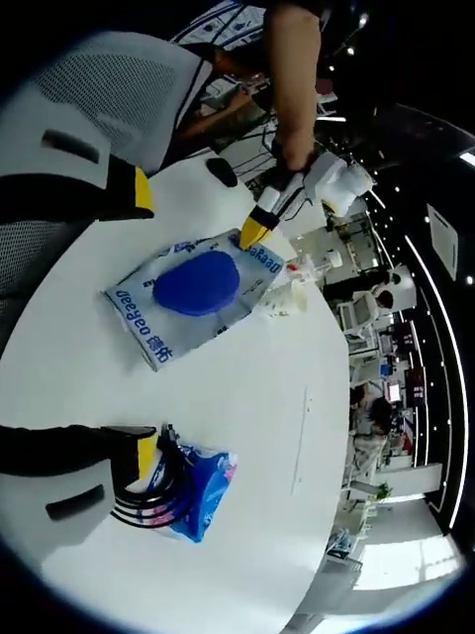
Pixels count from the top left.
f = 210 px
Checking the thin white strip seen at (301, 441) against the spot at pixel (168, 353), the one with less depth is the spot at pixel (168, 353).
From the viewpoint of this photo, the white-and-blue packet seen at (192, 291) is 0.22 metres away.
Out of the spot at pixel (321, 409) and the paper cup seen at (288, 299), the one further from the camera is the spot at pixel (321, 409).
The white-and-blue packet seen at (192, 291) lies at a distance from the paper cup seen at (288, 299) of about 0.21 metres.
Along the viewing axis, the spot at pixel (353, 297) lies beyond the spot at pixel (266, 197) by 2.55 metres.
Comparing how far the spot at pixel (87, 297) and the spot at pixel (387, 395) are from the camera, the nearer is the spot at pixel (87, 297).
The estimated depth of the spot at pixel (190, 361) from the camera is 0.26 metres.
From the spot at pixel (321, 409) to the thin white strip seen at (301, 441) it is 0.18 metres.
